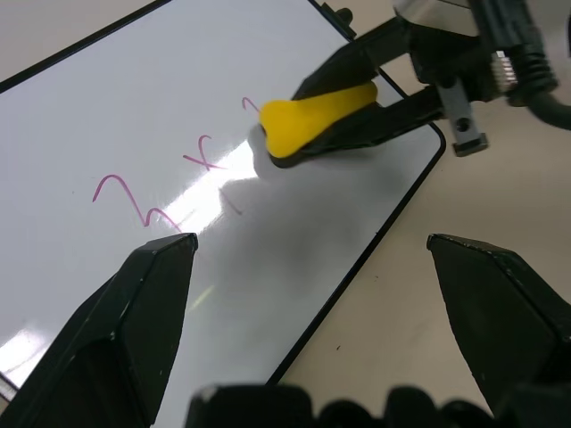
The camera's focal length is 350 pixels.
In this image, is pixel (163, 244) over 10cm away from the camera? Write 1 for yes and 0 for no. 0
What is the distance between the camera and pixel (76, 150) (cm)? Roughly is fine. 18
Next, the distance between pixel (512, 70) and pixel (236, 337). In cm, please. Roughly is fine. 16
What's farther from the viewpoint: pixel (209, 195) or pixel (524, 323)? pixel (209, 195)
Going by depth from the camera, is pixel (236, 337) the nearer one relative to pixel (512, 70)? Write 1 for yes and 0 for no. 0
